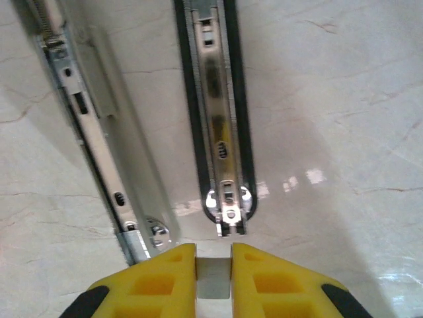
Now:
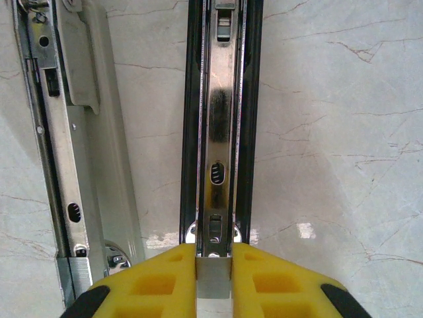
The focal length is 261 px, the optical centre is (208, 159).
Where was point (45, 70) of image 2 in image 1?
[74, 95]
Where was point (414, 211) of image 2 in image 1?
[388, 150]
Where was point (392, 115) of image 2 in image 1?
[360, 74]
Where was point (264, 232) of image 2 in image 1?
[268, 186]
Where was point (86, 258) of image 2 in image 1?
[136, 230]
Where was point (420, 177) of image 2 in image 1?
[389, 121]
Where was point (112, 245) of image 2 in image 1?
[151, 218]
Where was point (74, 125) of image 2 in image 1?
[106, 133]
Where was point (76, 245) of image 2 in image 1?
[126, 222]
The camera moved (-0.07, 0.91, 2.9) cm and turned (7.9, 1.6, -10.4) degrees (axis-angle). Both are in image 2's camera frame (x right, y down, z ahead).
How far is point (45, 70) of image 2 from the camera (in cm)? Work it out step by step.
Same point in image 1: (74, 95)
Lens distortion: small
Without the rotation = (74, 95) rotated by (-7.9, -1.6, 10.4) degrees = (79, 108)
Shift in y = 108 - 70 = 38 px
Pixels from centre = 108 - 159 = -51 px
Depth = (focal length * move down - pixels from centre * move ahead) / shift = (261 * 0.91 - (-51) * 2.9) / 38 = (237.51 - (-147.9)) / 38 = 385.41 / 38 = 10.1 cm
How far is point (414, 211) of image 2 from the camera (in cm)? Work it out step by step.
Same point in image 1: (388, 150)
Lens distortion: small
Without the rotation = (388, 150) rotated by (-7.9, -1.6, 10.4) degrees = (375, 218)
Shift in x = 375 - 414 = -39 px
Pixels from centre = 375 - 208 = 167 px
Depth = (focal length * move right - pixels from centre * move ahead) / shift = (261 * (-0.07) - 167 * 2.9) / (-39) = (-18.27 - 484.3) / (-39) = -502.57 / (-39) = 12.9 cm
